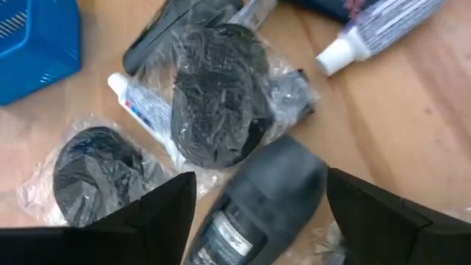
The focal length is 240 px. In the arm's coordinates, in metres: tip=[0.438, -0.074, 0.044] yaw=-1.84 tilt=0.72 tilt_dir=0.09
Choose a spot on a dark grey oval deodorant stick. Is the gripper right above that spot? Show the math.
Dark grey oval deodorant stick: pixel (263, 208)
Spot straight below the gripper: (267, 182)
Error right in the picture ≈ -0.002 m
Error up in the picture ≈ -0.014 m
Picture right, in the arm's axes = (cos(yaw), sin(yaw)) = (cos(-1.84), sin(-1.84)) = (-0.266, -0.964)
Picture up, in the arm's axes = (-sin(yaw), cos(yaw)) = (0.964, -0.266)
Move = error right × picture right + error up × picture up = -0.002 × (-0.266, -0.964) + (-0.014) × (0.964, -0.266) = (-0.013, 0.006) m
Target = tip + move = (0.438, -0.074) + (-0.013, 0.006) = (0.425, -0.068) m
Length of the move = √((-0.013)² + 0.006²) = 0.014 m
Lined up (within 0.02 m)? 0.014 < 0.02, so yes
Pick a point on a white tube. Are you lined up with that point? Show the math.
White tube: pixel (390, 18)
Spot straight below the gripper: (267, 182)
Error right in the picture ≈ 0.079 m
Error up in the picture ≈ 0.094 m
Picture right, in the arm's axes = (cos(yaw), sin(yaw)) = (cos(-1.84), sin(-1.84)) = (-0.266, -0.964)
Picture up, in the arm's axes = (-sin(yaw), cos(yaw)) = (0.964, -0.266)
Move = error right × picture right + error up × picture up = 0.079 × (-0.266, -0.964) + 0.094 × (0.964, -0.266) = (0.070, -0.101) m
Target = tip + move = (0.438, -0.074) + (0.070, -0.101) = (0.508, -0.175) m
Length of the move = √(0.070² + (-0.101)²) = 0.123 m
Lined up (within 0.02 m)? 0.123 ≥ 0.02, so no
